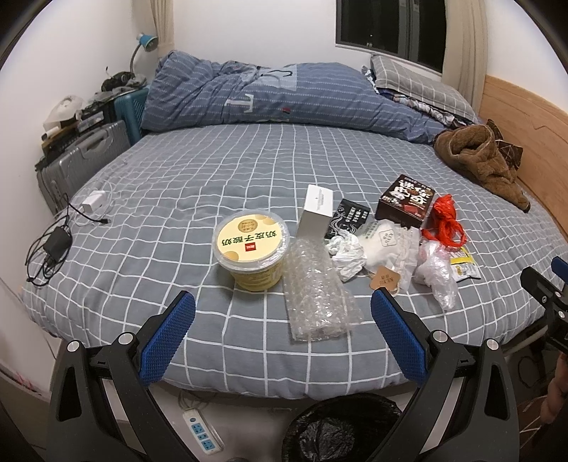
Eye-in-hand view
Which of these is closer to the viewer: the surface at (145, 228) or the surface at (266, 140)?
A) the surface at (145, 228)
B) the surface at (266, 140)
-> A)
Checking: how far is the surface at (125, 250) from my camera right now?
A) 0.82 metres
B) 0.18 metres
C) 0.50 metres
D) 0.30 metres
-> D)
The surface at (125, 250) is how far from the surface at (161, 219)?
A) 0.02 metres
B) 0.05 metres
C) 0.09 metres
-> C)
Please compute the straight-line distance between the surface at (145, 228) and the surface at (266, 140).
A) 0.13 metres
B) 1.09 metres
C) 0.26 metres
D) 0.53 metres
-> D)
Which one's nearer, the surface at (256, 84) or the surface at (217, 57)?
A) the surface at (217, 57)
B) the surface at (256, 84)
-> B)
